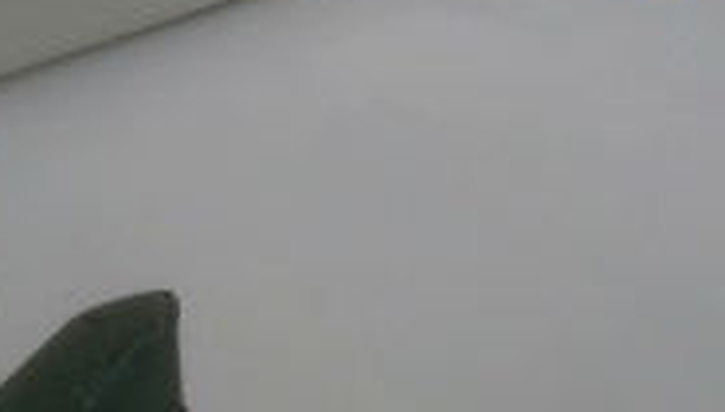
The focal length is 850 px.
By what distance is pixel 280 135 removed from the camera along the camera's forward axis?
326 millimetres

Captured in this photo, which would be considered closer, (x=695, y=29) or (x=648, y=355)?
(x=648, y=355)

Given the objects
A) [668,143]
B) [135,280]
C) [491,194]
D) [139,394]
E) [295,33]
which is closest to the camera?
[139,394]

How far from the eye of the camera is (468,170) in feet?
1.014

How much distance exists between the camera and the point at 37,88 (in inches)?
13.80

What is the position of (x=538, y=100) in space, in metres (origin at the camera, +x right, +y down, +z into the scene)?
(0.072, -0.042, 0.346)

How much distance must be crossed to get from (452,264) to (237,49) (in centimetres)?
15.9

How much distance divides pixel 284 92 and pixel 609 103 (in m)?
0.130

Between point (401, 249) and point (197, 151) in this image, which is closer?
point (401, 249)

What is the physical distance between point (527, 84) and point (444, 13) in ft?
0.224

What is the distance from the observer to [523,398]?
0.229 m

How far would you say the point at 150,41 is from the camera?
38.1 cm

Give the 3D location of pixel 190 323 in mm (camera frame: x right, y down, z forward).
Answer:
(-50, 35, 252)

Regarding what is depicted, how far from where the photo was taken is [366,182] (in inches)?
11.95

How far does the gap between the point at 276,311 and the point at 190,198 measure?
0.209ft

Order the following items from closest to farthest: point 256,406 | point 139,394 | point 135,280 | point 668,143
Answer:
1. point 139,394
2. point 256,406
3. point 135,280
4. point 668,143

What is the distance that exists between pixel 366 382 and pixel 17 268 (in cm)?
11.8

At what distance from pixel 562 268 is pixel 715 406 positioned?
6.4 centimetres

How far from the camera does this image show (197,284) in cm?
26.4

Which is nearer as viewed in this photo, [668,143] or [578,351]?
[578,351]

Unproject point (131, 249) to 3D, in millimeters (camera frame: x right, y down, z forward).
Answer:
(-74, 14, 277)

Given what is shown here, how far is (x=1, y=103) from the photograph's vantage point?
342 mm

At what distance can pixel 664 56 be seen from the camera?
37.3 cm
